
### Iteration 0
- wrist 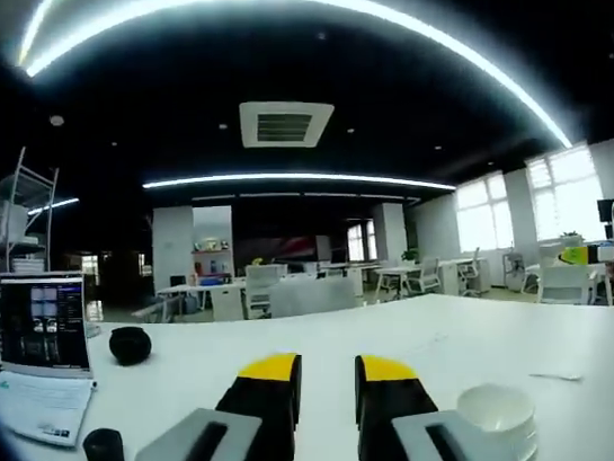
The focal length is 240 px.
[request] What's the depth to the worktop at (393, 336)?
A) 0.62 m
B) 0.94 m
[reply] A
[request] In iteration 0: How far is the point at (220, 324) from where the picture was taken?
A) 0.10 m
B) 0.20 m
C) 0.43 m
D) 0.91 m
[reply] D
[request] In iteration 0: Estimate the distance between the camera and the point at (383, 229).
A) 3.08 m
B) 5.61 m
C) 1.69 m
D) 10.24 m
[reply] B

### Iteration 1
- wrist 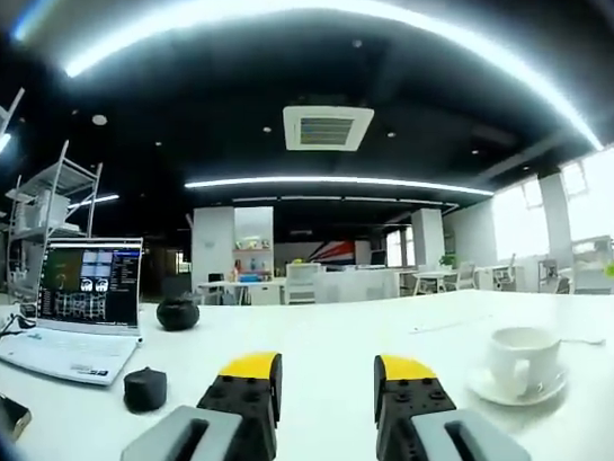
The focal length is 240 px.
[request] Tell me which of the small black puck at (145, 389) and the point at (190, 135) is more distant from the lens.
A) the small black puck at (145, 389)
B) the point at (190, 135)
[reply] B
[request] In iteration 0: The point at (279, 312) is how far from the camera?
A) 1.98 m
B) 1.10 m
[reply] B
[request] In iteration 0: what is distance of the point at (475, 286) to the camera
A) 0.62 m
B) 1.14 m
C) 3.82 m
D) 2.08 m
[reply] C
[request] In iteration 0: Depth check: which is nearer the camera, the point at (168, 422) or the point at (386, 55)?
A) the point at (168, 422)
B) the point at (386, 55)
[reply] A
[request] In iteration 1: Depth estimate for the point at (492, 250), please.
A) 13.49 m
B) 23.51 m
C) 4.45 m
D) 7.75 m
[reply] C
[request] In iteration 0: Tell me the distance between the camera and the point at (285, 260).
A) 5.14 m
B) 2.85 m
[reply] A
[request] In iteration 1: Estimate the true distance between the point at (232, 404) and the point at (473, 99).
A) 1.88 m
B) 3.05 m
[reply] B
